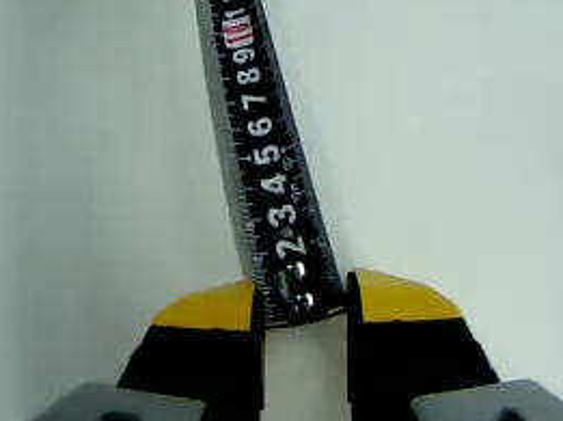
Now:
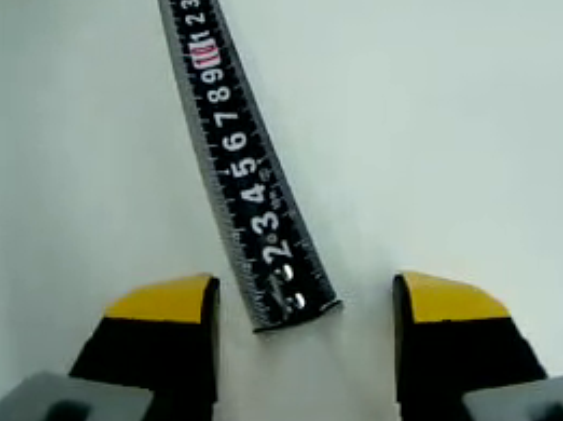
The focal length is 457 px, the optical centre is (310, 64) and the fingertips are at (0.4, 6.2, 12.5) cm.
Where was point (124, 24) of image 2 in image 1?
[156, 8]
